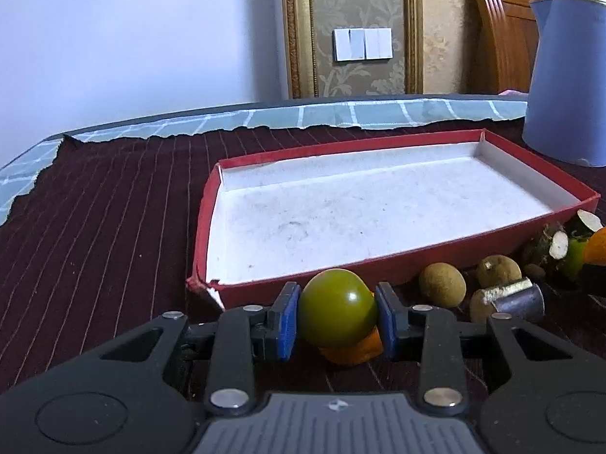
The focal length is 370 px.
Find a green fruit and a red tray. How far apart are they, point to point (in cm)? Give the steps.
Green fruit: at (336, 306), depth ≈ 12.8 cm
Red tray: at (389, 265), depth ≈ 21.0 cm
Offset in the image plane ≈ 3.1 cm
Depth offset = 21.0 - 12.8 = 8.2 cm
Total distance = sqrt(offset in the image plane^2 + depth offset^2) = sqrt(3.1^2 + 8.2^2) = 8.8 cm
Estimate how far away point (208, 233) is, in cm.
24.9
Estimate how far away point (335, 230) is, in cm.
29.0
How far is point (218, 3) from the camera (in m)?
0.82
